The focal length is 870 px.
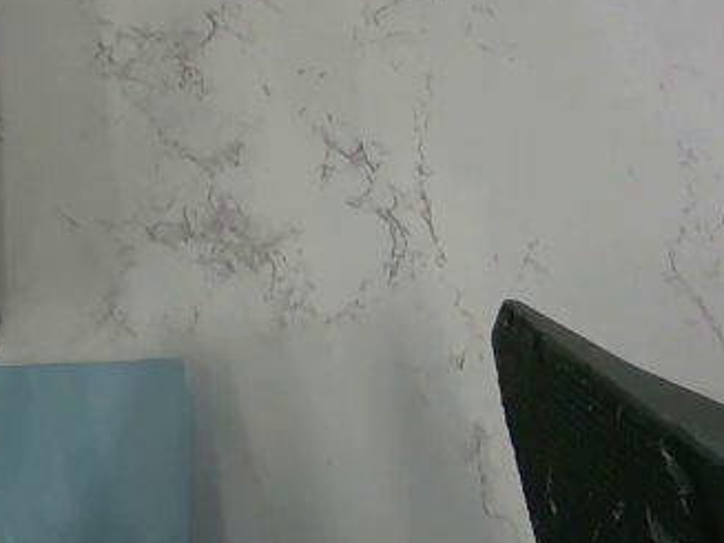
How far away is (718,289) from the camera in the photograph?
9.56 inches

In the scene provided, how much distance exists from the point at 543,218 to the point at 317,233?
63 millimetres

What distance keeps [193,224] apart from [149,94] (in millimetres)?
48

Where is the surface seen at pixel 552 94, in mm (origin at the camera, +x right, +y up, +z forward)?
(57, 54, 268)

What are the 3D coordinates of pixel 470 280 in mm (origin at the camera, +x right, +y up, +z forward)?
(28, -2, 237)

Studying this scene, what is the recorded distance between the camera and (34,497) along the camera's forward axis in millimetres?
180

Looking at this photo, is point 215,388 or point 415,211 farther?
point 415,211

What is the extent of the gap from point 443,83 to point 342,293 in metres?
0.078

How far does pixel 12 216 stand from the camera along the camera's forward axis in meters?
0.231

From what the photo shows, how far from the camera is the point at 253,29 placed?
26.9cm

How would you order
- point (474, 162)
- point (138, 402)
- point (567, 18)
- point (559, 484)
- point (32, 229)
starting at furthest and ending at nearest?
1. point (567, 18)
2. point (474, 162)
3. point (32, 229)
4. point (138, 402)
5. point (559, 484)

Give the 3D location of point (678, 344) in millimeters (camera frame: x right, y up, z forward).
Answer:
(80, -18, 234)

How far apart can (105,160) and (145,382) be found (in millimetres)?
75

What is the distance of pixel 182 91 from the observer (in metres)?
0.256

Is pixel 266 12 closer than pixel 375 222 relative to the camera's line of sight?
No

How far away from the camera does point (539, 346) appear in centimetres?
13.2

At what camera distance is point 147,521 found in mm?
179

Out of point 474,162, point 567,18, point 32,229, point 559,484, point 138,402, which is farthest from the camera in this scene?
point 567,18

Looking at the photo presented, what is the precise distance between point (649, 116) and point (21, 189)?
7.33 inches

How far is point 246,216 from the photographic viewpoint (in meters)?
0.238

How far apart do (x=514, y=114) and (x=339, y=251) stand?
0.233 ft

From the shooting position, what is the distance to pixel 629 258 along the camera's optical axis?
24.4cm

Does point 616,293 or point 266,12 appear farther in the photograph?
point 266,12
